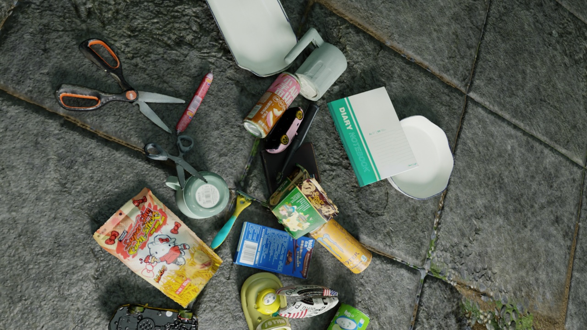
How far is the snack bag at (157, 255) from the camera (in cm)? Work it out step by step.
Edge pixels: (116, 210), (200, 292)
Physical span across the line of sight ≈ 21.1 cm
Span in pixels = √((200 - 116)² + (292 - 210)²) = 117 px
Focal length ≈ 420 px
Depth = focal length · physical span / span in pixels = 420 · 21.1 / 117 = 75.7 cm
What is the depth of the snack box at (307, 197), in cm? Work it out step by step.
Edge pixels: (285, 178), (321, 225)
Physical span across the line of sight ≈ 12.0 cm
Span in pixels = √((321 - 285)² + (225 - 178)²) = 59 px
Depth = focal length · physical span / span in pixels = 420 · 12.0 / 59 = 85.4 cm
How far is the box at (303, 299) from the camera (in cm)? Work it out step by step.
Edge pixels: (280, 308), (338, 301)
Physical span across the line of sight ≈ 11.5 cm
Span in pixels = √((338 - 280)² + (308 - 301)²) = 58 px
Depth = focal length · physical span / span in pixels = 420 · 11.5 / 58 = 83.3 cm
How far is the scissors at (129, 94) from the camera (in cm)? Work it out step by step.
Edge pixels: (78, 47), (184, 102)
Physical span across the line of sight ≈ 22.3 cm
Span in pixels = √((184 - 78)² + (102 - 47)²) = 119 px
Depth = focal length · physical span / span in pixels = 420 · 22.3 / 119 = 78.7 cm
